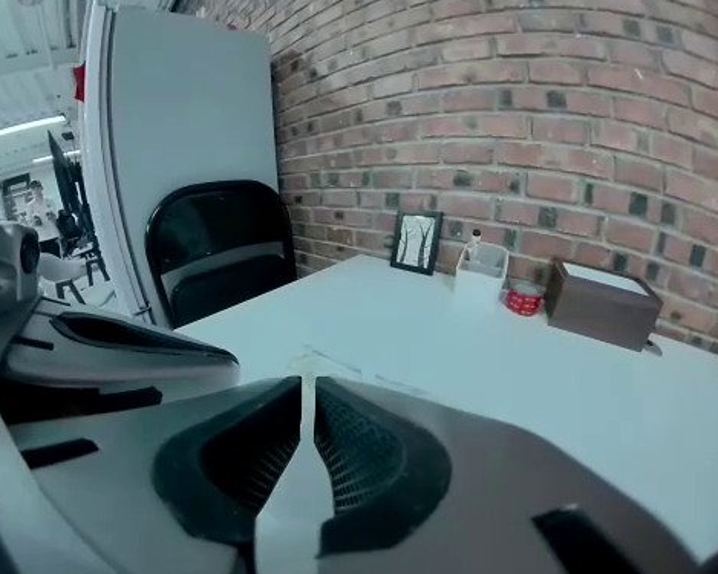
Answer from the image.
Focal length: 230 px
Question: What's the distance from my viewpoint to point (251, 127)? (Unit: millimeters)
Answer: Roughly 557 millimeters.

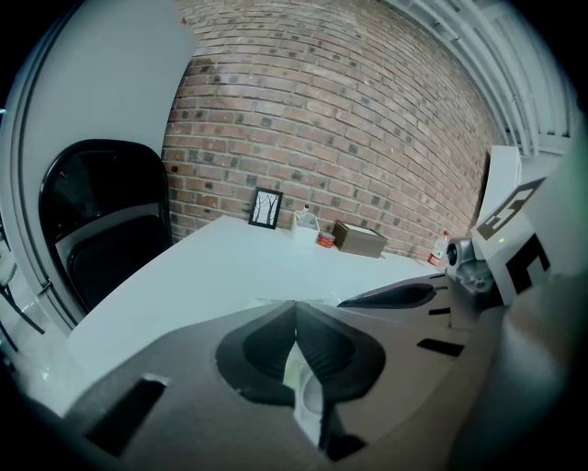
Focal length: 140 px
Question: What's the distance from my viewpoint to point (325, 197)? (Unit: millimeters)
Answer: Roughly 569 millimeters.

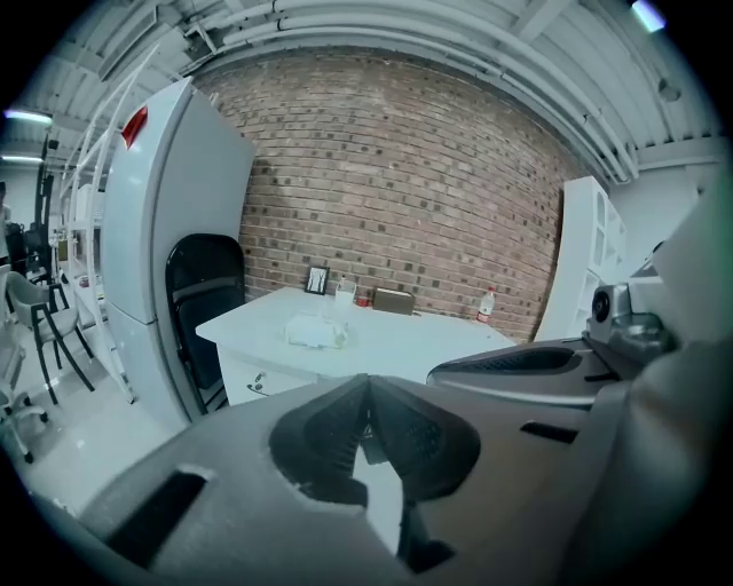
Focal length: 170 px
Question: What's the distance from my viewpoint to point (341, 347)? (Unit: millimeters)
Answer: Roughly 449 millimeters.

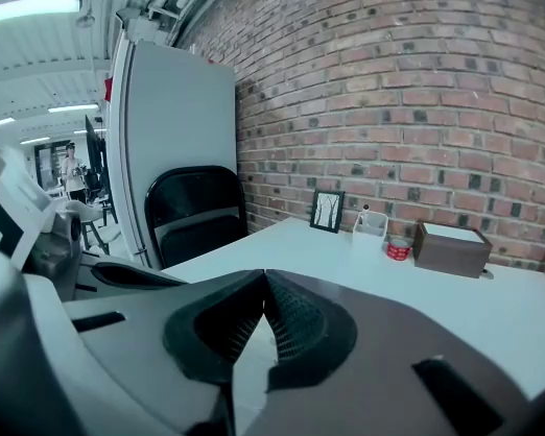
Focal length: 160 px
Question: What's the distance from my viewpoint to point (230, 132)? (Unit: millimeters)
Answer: Roughly 684 millimeters.

